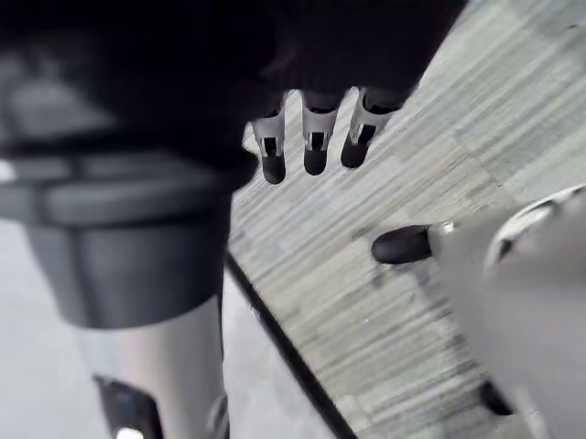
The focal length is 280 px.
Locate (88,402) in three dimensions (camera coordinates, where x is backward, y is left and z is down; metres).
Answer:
(-0.316, 0.224, 0.197)

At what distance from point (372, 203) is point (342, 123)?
0.624ft

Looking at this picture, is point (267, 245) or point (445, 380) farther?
point (267, 245)

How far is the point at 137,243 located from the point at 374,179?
0.59 m

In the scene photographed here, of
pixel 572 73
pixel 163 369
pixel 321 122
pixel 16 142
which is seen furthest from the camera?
pixel 572 73

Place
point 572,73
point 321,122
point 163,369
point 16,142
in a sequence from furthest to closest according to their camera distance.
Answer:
1. point 572,73
2. point 321,122
3. point 163,369
4. point 16,142

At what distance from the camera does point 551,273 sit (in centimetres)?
17.8

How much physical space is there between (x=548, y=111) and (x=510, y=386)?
0.52 meters

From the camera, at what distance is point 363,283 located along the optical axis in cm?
60.1

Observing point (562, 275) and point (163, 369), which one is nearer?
point (163, 369)

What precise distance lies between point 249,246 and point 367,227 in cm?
29.5

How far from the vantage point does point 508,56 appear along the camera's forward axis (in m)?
0.51

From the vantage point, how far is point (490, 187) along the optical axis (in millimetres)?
518

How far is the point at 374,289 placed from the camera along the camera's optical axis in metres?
0.59

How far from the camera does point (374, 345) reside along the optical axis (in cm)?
59.2

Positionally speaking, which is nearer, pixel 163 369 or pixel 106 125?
pixel 106 125

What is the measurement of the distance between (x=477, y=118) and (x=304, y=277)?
0.47 meters

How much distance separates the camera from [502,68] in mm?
511

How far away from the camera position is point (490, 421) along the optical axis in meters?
0.51

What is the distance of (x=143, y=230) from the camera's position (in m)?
0.05

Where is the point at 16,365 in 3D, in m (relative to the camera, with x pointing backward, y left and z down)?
(-0.287, 0.281, 0.142)

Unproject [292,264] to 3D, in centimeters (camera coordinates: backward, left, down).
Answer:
(-66.5, -1.7, 8.3)
